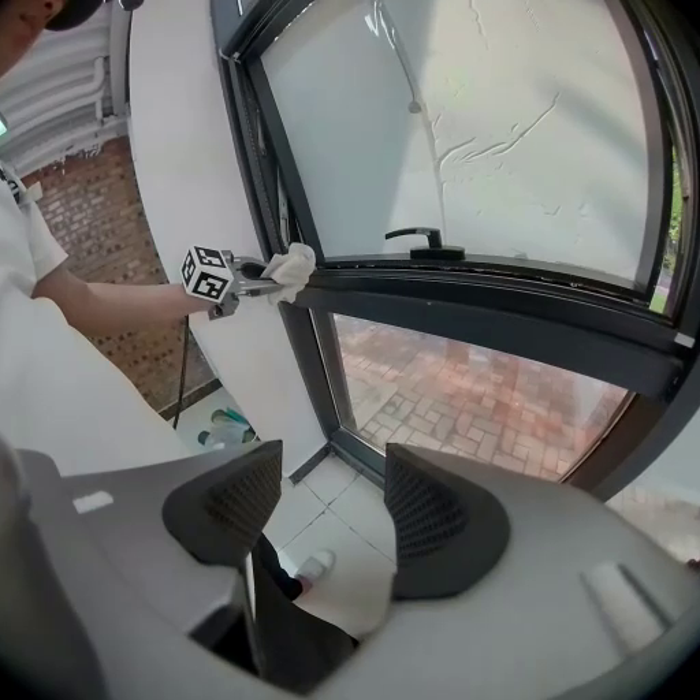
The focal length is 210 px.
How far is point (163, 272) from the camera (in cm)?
120.0
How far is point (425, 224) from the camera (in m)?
0.365
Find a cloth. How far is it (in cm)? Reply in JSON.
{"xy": [291, 271], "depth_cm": 41.3}
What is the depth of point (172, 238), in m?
0.402
